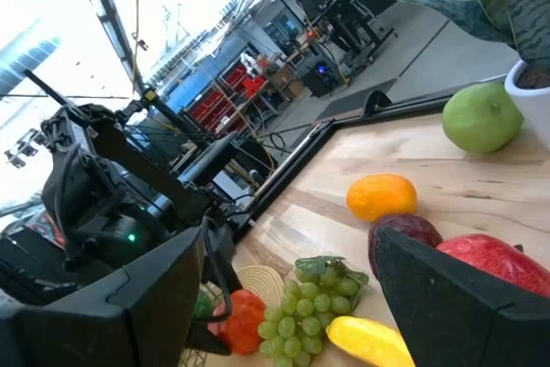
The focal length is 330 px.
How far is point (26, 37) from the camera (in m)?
3.23
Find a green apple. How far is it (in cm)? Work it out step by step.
Pixel: (482, 115)
Opposite edges: (462, 90), (498, 148)
Span in pixels = √((498 - 462)² + (148 - 90)²) = 68 px
Real span ≈ 7.0 cm
Depth = focal length × real span / span in pixels = 330 × 7.0 / 68 = 34.0 cm
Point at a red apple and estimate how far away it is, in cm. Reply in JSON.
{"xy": [484, 251], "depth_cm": 19.4}
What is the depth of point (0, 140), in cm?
346.4
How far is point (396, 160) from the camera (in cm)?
49.5
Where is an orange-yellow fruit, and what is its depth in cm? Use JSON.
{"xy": [382, 195], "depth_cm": 37.0}
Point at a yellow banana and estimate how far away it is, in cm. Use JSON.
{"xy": [362, 336], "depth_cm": 26.5}
